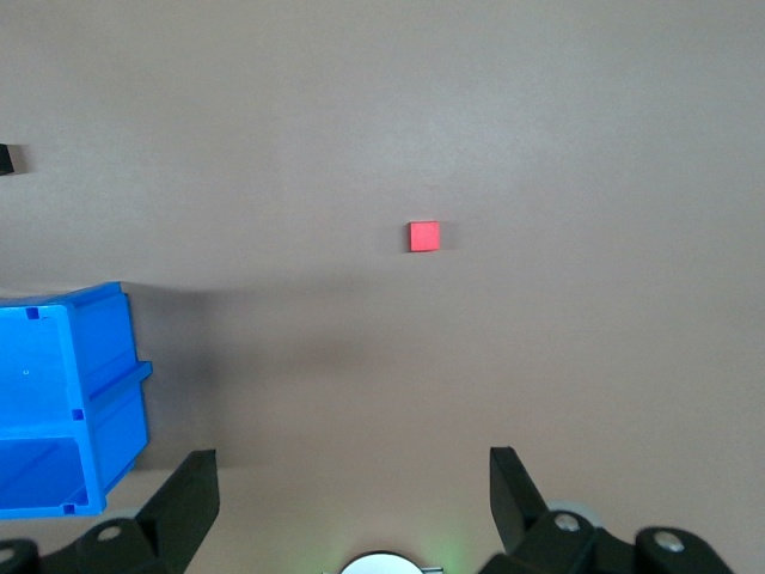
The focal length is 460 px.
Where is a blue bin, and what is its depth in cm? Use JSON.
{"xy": [73, 417], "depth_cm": 50.0}
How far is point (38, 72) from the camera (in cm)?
57.7
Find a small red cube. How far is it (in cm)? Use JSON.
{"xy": [423, 232], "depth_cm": 58.1}
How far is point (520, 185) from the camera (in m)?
0.601
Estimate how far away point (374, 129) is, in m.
0.589
